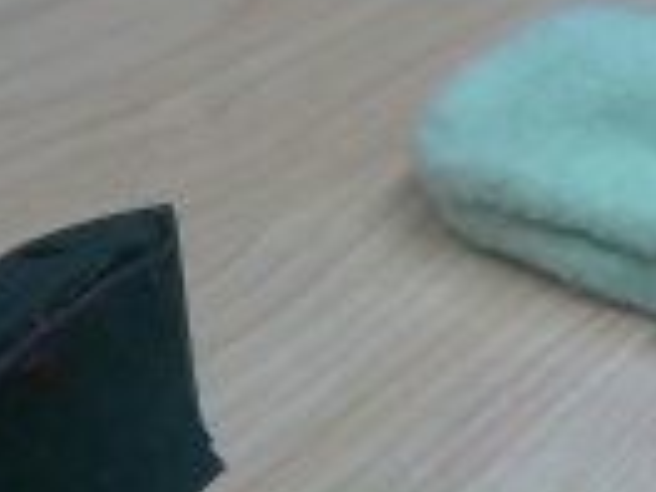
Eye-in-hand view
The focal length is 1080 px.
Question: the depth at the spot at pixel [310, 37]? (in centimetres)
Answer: 29 centimetres

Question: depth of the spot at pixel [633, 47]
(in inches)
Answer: 8 inches

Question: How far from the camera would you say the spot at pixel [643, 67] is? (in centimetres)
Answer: 20 centimetres

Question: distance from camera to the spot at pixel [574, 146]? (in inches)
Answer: 7 inches

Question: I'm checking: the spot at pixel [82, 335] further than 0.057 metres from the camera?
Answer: yes

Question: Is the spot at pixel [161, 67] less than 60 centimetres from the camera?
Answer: yes

